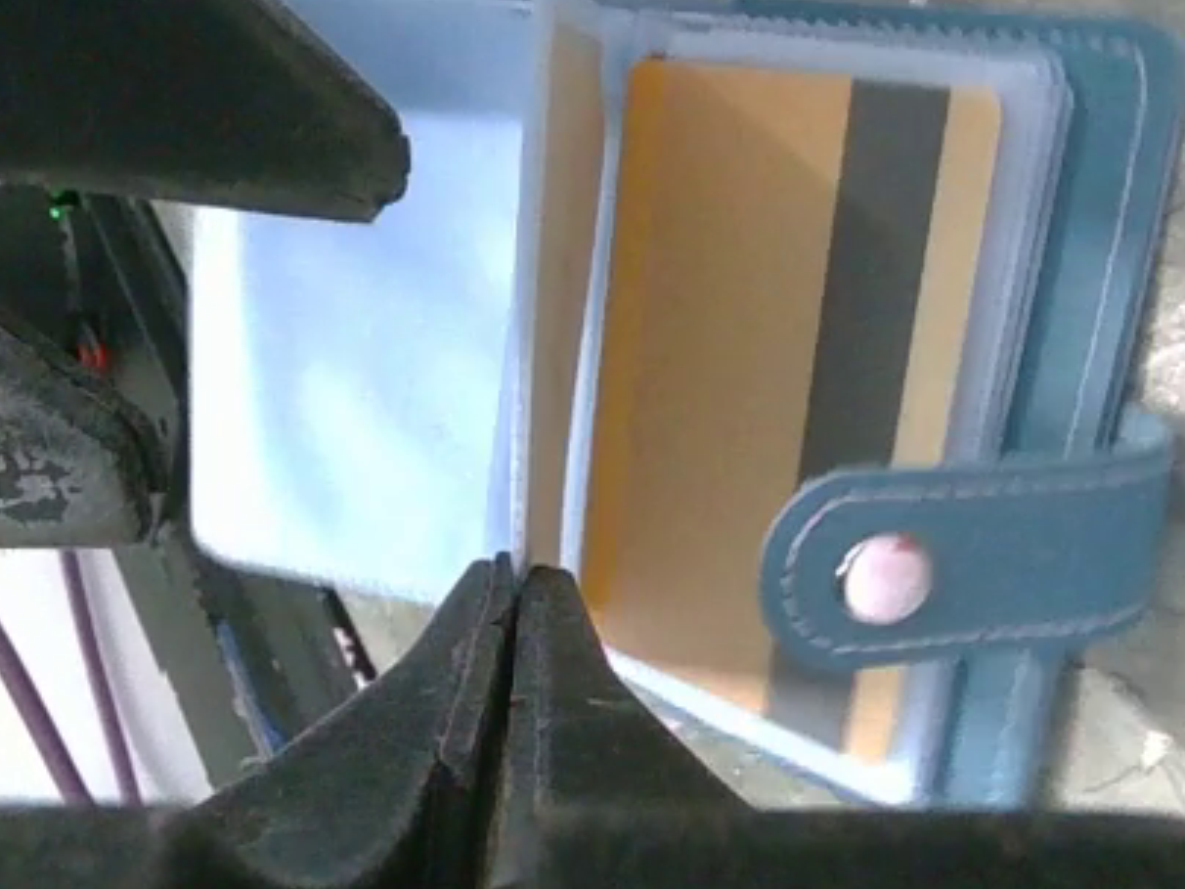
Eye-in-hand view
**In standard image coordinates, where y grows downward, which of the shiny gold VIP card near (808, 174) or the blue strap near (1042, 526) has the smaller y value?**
the shiny gold VIP card

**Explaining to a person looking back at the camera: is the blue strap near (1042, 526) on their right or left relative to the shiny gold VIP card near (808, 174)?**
left

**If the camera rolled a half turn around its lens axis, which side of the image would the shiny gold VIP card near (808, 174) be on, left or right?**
left

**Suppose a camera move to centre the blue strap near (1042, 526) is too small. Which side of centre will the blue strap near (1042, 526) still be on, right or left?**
right

